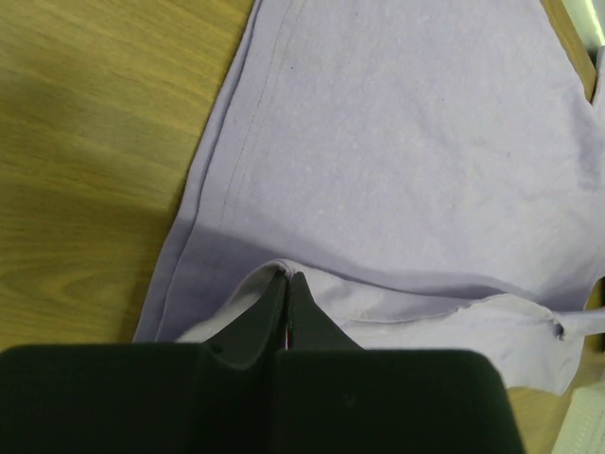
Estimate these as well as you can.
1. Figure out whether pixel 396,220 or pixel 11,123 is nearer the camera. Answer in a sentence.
Of pixel 11,123 and pixel 396,220, the lower depth value goes to pixel 11,123.
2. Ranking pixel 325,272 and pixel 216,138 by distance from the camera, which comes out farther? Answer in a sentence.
Between pixel 325,272 and pixel 216,138, the more distant from the lens is pixel 325,272.
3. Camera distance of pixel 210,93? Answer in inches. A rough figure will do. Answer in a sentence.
By my estimate, pixel 210,93 is 7 inches from the camera.
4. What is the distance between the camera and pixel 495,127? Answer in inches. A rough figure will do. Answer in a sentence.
Pixel 495,127 sits 12 inches from the camera.
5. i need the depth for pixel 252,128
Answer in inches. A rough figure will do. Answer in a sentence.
The distance between the camera and pixel 252,128 comes out to 7 inches.
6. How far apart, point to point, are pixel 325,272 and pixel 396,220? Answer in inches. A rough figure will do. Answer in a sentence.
The distance separating pixel 325,272 and pixel 396,220 is roughly 3 inches.
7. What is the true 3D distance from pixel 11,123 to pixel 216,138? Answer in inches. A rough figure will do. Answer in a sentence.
Pixel 11,123 and pixel 216,138 sit about 3 inches from each other.
